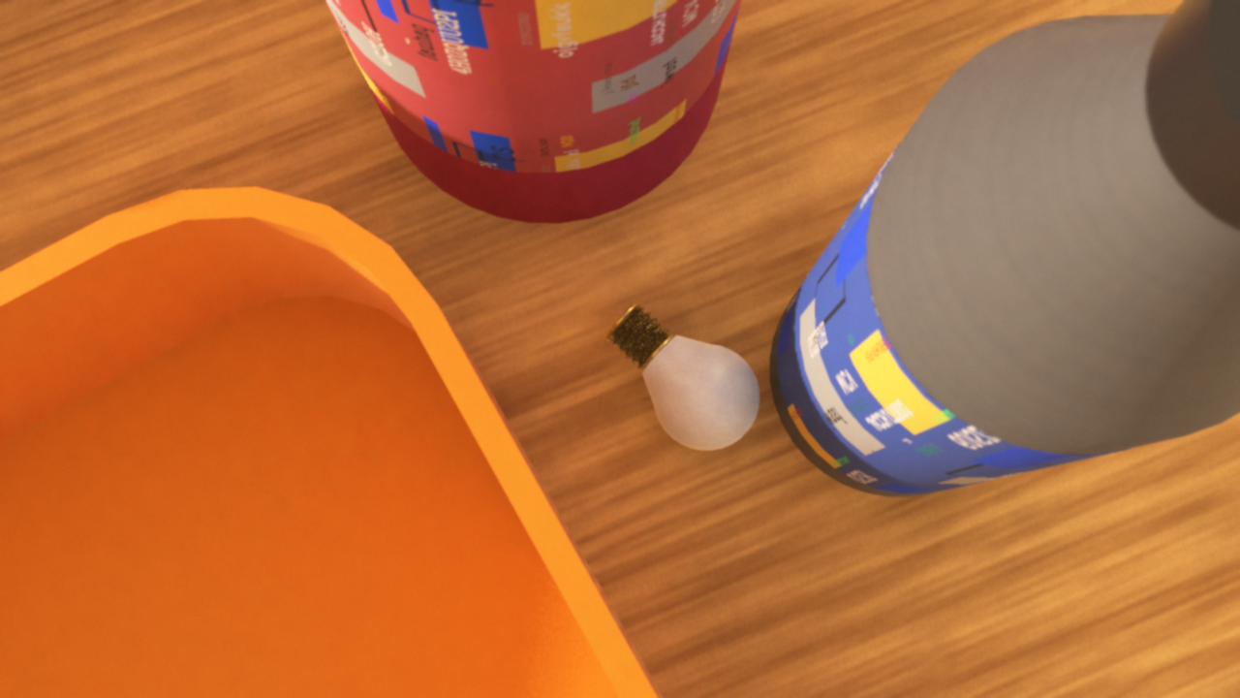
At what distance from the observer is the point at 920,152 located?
0.17m

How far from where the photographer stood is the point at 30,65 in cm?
31.0

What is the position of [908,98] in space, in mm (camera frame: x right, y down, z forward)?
(72, -63, 311)

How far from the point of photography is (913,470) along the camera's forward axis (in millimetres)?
237

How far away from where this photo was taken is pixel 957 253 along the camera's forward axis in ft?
0.52

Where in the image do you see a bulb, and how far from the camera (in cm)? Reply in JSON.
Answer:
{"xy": [690, 382], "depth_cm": 27.4}

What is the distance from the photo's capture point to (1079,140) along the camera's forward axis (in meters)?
0.14

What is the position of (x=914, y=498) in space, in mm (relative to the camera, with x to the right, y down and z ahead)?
(70, 35, 293)

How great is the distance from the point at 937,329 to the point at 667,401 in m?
0.12

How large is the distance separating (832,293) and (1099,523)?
12.0 centimetres

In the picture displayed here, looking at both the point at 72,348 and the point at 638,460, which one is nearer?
the point at 72,348

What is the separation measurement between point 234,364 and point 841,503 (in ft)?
0.48

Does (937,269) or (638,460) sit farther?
(638,460)

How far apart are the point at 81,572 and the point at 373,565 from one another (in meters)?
0.07

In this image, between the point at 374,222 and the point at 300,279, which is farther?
the point at 374,222

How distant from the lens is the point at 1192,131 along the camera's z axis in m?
0.12

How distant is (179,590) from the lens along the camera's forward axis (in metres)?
0.28

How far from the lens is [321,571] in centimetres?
28.6
